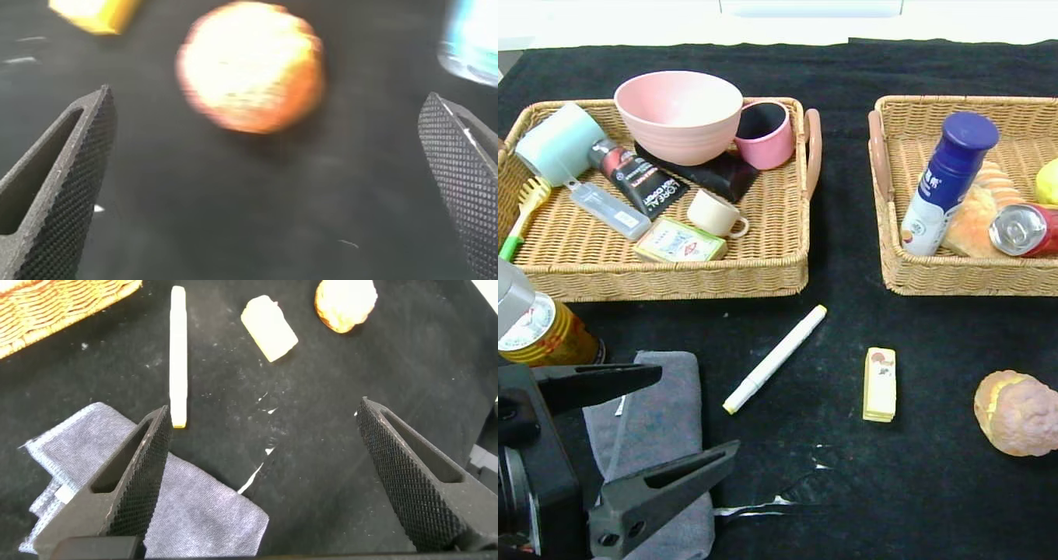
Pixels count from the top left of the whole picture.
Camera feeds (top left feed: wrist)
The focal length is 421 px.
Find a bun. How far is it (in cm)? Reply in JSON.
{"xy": [252, 66], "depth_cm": 22.2}
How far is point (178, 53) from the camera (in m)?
0.29
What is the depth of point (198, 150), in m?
0.28
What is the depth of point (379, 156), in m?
0.24
